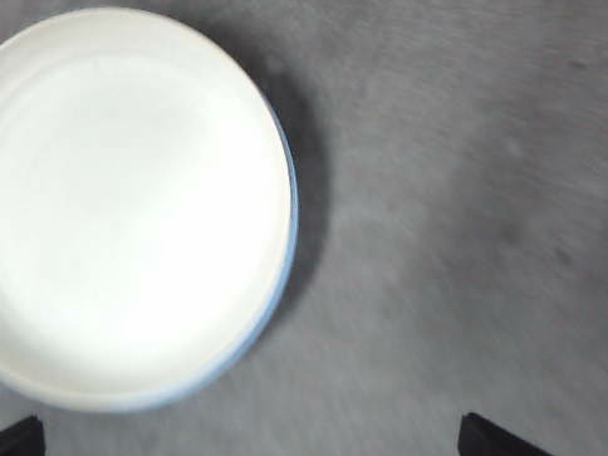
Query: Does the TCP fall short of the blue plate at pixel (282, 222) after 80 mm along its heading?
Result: yes
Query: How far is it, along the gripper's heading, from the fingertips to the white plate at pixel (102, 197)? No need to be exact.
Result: about 21 cm
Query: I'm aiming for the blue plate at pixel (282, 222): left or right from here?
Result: right
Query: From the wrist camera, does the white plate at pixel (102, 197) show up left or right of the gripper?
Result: left
